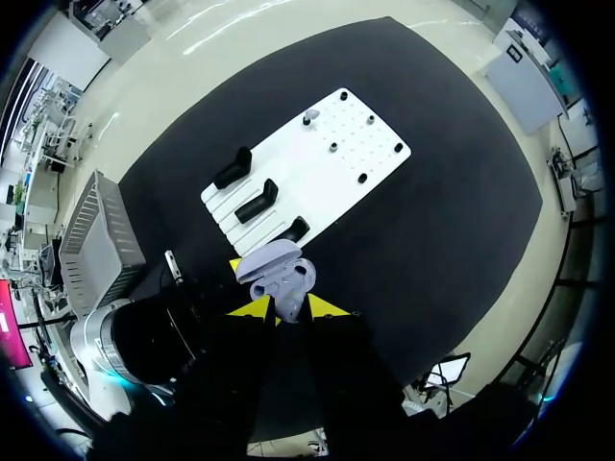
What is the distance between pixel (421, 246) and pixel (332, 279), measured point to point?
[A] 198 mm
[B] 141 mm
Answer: B
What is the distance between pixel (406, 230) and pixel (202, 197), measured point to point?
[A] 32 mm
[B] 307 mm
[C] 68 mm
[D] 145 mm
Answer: B
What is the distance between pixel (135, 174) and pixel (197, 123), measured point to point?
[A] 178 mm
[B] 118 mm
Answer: A
